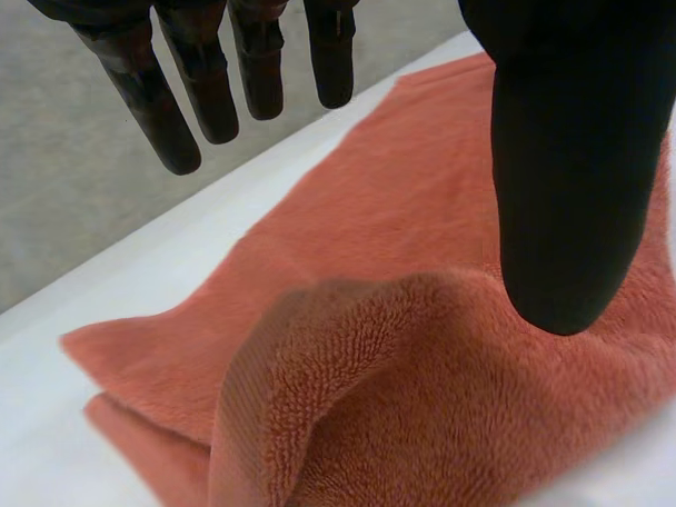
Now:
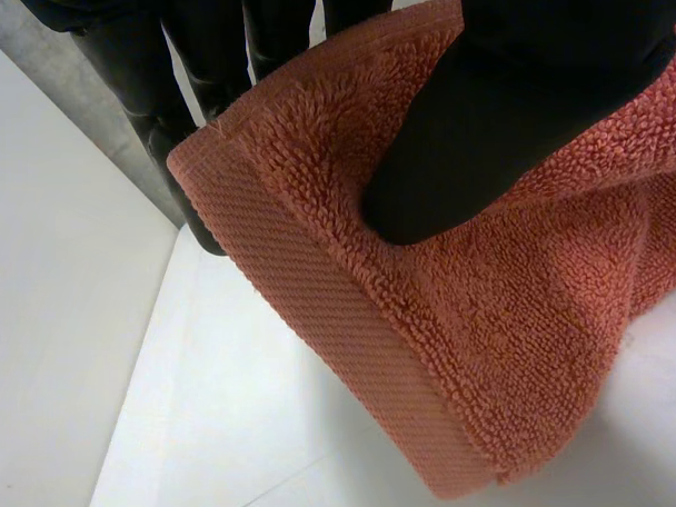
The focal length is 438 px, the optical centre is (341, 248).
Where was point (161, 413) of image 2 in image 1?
out of view
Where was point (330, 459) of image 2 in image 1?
out of view
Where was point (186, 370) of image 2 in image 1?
out of view
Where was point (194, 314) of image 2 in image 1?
out of view
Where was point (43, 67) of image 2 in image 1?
out of view
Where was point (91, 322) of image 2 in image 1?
out of view
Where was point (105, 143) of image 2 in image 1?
out of view
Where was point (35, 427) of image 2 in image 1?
out of view
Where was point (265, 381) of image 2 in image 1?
out of view
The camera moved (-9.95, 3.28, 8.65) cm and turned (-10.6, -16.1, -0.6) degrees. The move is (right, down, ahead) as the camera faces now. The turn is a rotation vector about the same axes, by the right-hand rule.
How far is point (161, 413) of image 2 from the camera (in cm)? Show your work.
Same point in image 1: out of view, so can't triangulate
Depth by eye ≈ 30.8 cm
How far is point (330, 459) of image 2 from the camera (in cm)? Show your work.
Same point in image 1: out of view, so can't triangulate
Depth by eye ≈ 19.2 cm
